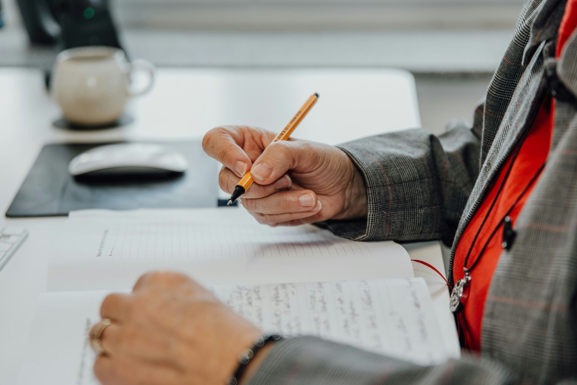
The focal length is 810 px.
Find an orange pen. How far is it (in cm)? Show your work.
Pixel: (278, 138)
Edges: (226, 205), (317, 94)
Size in the image = √((317 − 226)² + (205 − 94)²) = 144 px
True size ≈ 10.7 cm
Distance = focal length × true size ÷ size in the image = 810 × 10.7 ÷ 144 = 60.2 cm
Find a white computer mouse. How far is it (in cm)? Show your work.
Pixel: (128, 159)
Edges: (70, 161), (186, 158)
Size in the image = √((186 − 70)² + (161 − 158)²) = 116 px
True size ≈ 9.6 cm
Distance = focal length × true size ÷ size in the image = 810 × 9.6 ÷ 116 = 67.0 cm
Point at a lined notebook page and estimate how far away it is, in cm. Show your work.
Pixel: (209, 251)
Edges: (56, 245), (405, 254)
Size in the image = √((405 − 56)² + (254 − 245)²) = 349 px
True size ≈ 23.6 cm
Distance = focal length × true size ÷ size in the image = 810 × 23.6 ÷ 349 = 54.8 cm
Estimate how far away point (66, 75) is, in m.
0.74
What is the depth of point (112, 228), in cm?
57.4
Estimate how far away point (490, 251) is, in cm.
48.9
